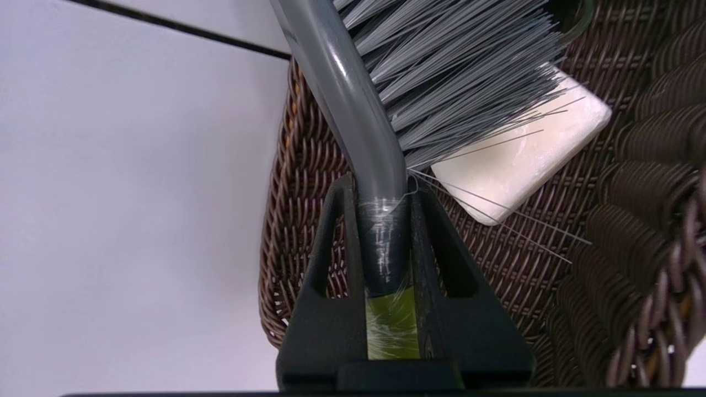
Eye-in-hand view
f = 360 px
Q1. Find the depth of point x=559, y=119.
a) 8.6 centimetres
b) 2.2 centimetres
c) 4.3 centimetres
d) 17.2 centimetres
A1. d

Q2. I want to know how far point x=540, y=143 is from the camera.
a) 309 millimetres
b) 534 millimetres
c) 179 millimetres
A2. c

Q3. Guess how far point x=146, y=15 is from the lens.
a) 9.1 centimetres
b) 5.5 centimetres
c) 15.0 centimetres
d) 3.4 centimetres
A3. c

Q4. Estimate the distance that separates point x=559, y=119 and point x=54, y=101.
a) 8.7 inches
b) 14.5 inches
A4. a

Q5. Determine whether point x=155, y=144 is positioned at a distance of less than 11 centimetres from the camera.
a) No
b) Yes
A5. a

